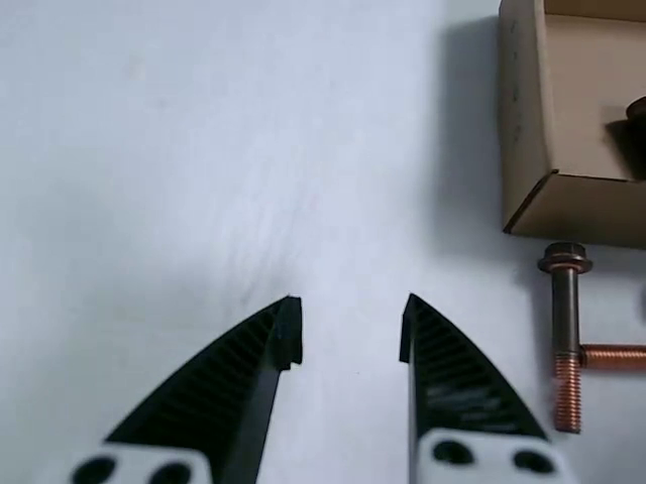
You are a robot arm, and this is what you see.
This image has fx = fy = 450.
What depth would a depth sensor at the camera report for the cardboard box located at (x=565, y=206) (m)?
0.192
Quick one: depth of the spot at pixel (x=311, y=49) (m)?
0.283
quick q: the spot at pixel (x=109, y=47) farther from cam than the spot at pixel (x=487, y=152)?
Yes.
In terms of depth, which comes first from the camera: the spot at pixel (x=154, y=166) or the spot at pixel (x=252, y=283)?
spot at pixel (x=252, y=283)
